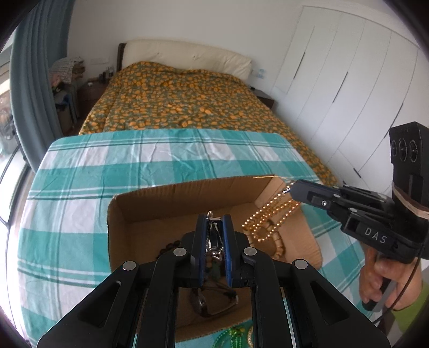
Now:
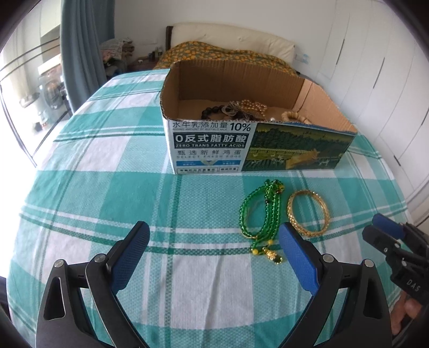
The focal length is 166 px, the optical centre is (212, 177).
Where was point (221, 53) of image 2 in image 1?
[173, 74]
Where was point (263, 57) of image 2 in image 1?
[217, 76]
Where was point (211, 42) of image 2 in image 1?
[163, 61]
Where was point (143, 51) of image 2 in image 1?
[94, 71]
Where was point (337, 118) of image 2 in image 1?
[304, 234]
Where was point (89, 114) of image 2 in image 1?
[37, 232]
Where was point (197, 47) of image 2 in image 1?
[149, 68]
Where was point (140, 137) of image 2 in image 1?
hidden
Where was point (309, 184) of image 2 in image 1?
hidden
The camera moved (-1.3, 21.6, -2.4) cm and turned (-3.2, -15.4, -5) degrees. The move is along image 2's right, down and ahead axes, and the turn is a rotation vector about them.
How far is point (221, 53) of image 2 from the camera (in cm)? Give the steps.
In image 1: (173, 74)
Lens distortion: too large to triangulate
Estimated depth ~ 154.0 cm
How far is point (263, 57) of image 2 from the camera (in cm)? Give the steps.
In image 1: (217, 76)
Lens distortion: too large to triangulate
Estimated depth ~ 163.0 cm
